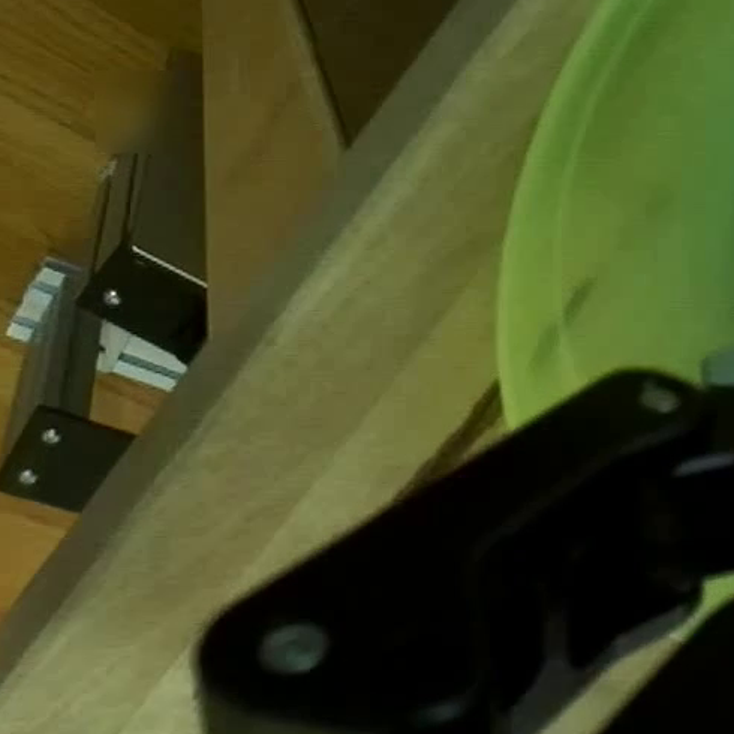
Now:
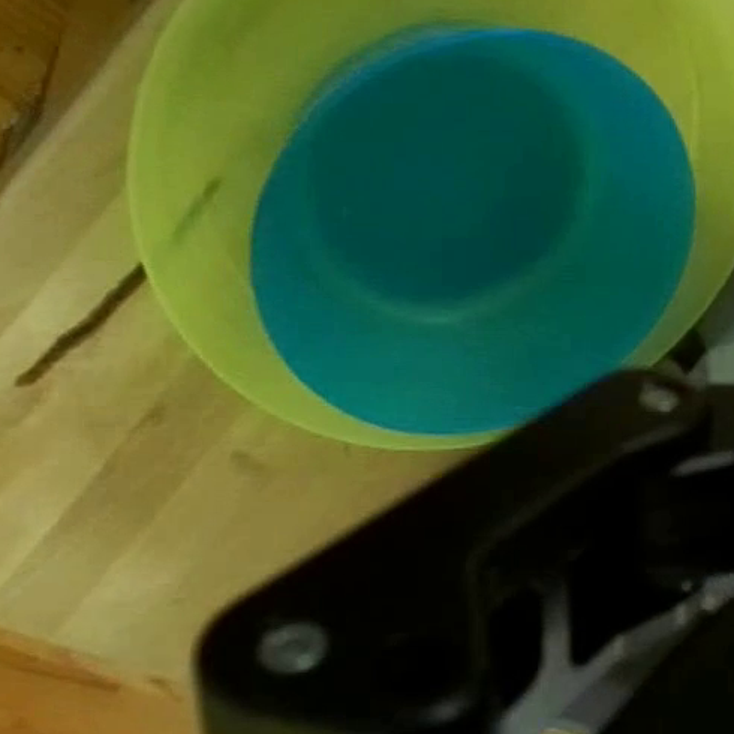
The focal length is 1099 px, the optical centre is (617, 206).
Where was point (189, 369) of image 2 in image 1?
hidden
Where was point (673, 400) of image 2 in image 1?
on the gripper
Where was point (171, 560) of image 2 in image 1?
out of view
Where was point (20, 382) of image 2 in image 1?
hidden
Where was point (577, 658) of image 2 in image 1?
on the gripper
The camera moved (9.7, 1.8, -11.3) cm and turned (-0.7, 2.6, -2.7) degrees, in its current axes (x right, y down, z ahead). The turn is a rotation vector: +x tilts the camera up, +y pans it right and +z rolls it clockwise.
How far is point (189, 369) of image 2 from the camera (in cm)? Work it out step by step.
Match in image 1: hidden, so can't triangulate
Depth ~ 32.7 cm
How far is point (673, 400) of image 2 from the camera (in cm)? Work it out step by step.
Match in image 1: it moves with the camera, so can't triangulate
Depth ~ 12.0 cm
